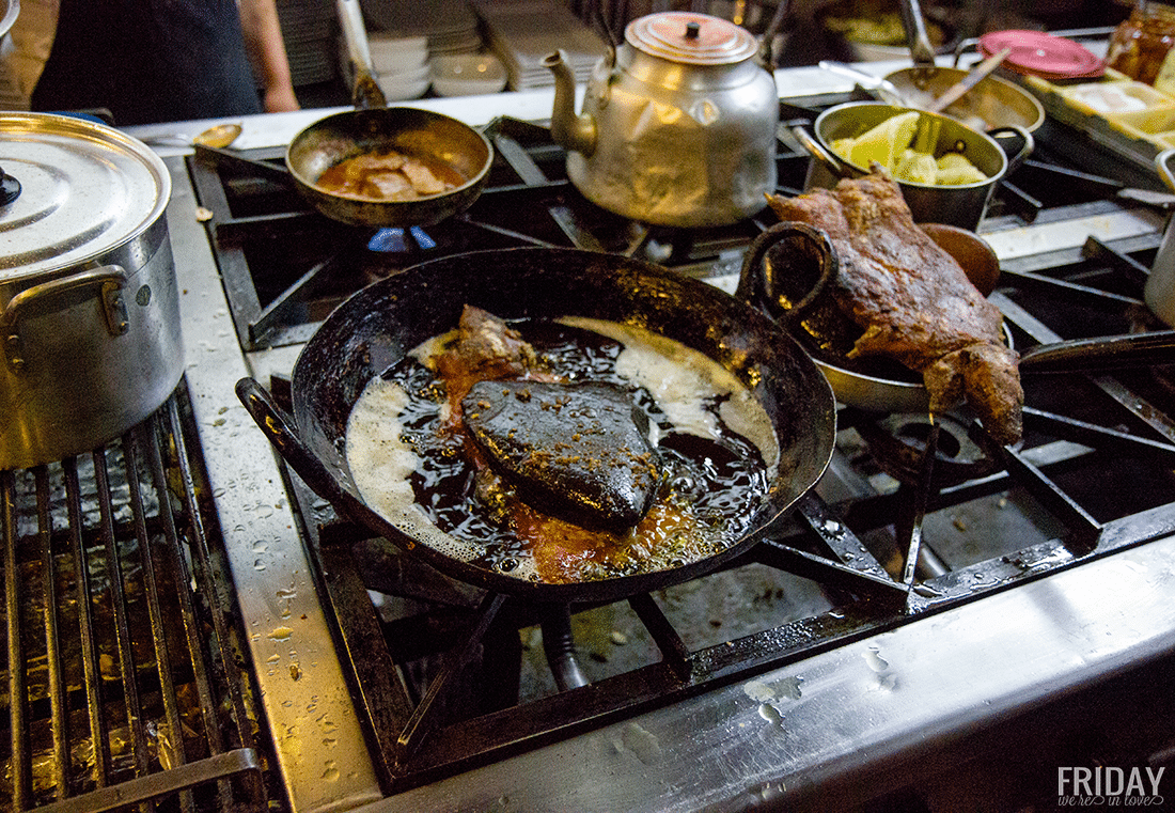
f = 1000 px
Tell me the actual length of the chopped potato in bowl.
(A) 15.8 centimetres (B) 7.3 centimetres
A
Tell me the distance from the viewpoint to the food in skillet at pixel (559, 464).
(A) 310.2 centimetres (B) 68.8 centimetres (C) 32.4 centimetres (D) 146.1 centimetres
B
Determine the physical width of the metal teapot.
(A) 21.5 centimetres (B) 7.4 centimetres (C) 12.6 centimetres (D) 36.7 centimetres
A
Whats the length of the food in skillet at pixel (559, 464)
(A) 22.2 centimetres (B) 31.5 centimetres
B
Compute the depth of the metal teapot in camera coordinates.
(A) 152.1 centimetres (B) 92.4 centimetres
B
